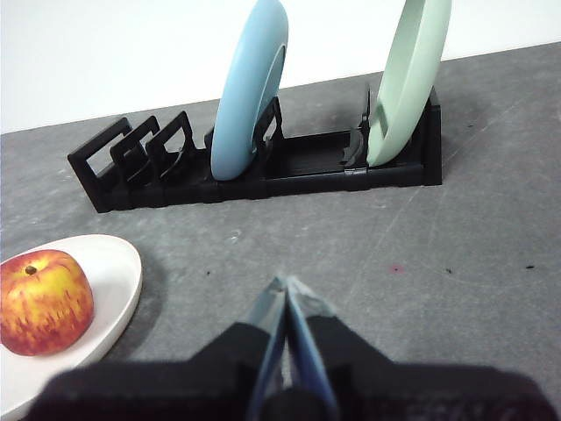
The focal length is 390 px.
Which is the more distant of point <344, 403> and point <295, 223>?
Answer:
Point <295, 223>
Does the gap between the lens and point <182, 298> exceed 18 cm? (Y/N)
Answer:
Y
how far is it point <182, 298> to point <295, 223>
Roughly is fine.
Answer:
12 cm
What distance separates point <163, 60> from the camera? Roughly is fine.
Answer:
76 cm
What's the depth of point <352, 43> in this frame? Roughly is fine.
Answer:
69 cm
Estimate the distance from the camera to point <181, 66>. Roughly is fine.
Answer:
76 cm
Camera distance of point <306, 89>? Roughly is fine.
Answer:
72 cm
